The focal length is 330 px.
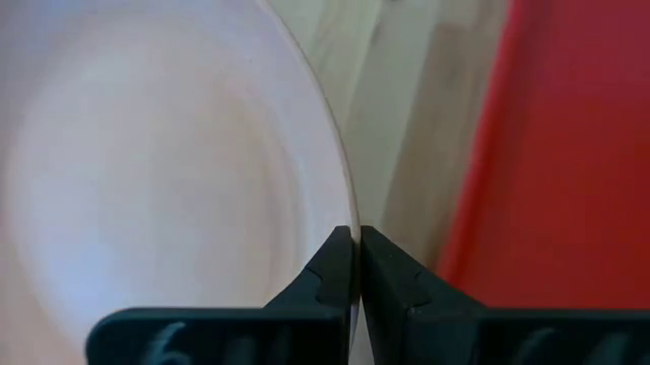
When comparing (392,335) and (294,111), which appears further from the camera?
(294,111)

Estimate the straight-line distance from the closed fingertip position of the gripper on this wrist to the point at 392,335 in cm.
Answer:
4.3

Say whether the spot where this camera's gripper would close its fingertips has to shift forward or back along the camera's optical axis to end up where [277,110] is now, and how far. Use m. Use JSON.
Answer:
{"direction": "forward", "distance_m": 0.019}

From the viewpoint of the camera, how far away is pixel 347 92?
0.253 m

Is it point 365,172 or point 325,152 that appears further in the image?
point 365,172

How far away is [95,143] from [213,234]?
0.071m

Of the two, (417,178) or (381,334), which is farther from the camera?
(417,178)

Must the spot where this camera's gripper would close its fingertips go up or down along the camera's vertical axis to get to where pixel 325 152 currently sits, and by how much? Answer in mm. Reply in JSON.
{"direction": "up", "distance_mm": 31}

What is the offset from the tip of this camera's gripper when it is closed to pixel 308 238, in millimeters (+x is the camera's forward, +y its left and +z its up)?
(23, 18, -2)

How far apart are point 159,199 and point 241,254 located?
0.147 feet

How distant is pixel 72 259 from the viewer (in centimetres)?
15.5

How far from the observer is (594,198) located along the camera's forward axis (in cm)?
22.9

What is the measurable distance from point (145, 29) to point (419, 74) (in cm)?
19.0

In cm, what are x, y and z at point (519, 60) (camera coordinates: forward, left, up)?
(25.2, -14.8, 9.7)

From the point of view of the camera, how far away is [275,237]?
0.454ft

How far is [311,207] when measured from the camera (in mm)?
129

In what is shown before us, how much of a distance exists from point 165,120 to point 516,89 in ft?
0.793

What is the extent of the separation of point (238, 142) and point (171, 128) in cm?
3.2

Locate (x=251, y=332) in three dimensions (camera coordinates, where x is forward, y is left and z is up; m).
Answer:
(0.035, 0.008, -0.016)

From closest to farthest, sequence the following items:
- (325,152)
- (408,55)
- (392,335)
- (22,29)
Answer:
(392,335) < (325,152) < (22,29) < (408,55)

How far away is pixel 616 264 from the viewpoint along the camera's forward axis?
220 millimetres

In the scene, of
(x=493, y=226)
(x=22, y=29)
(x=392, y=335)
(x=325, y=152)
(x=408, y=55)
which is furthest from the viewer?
(x=408, y=55)

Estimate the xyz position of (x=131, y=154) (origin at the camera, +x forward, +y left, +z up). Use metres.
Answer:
(0.147, 0.088, 0.014)

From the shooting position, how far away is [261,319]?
35 millimetres

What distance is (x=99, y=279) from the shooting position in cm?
15.3

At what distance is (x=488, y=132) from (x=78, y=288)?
0.869 ft

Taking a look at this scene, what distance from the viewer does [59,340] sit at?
15.4cm
